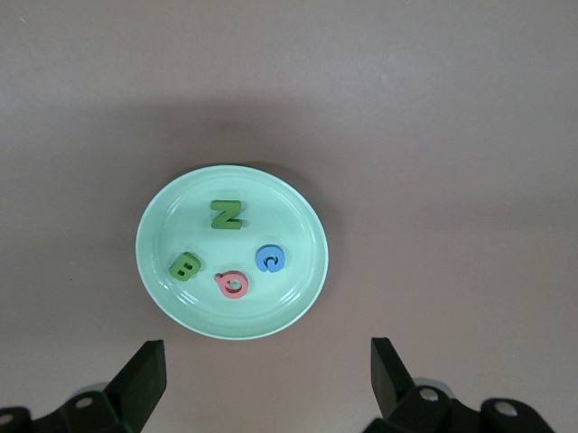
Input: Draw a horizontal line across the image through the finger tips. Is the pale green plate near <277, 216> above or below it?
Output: above
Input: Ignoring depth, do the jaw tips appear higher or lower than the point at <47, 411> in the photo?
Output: higher
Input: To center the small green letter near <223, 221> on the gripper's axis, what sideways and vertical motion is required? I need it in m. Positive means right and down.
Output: [-0.058, -0.032]
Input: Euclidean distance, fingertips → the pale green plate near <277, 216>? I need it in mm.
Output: 215
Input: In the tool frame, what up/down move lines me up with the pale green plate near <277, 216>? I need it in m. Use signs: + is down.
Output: -0.037
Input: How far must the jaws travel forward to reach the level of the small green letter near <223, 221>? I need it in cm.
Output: 20.7
